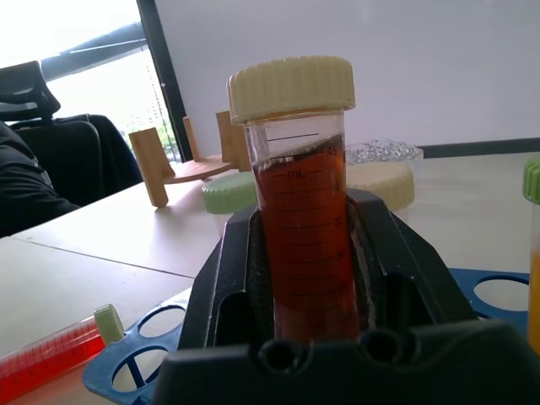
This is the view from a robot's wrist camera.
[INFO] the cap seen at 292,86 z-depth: 7.3 cm.
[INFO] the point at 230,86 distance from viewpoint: 7.9 cm.
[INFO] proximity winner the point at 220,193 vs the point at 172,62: The point at 220,193.
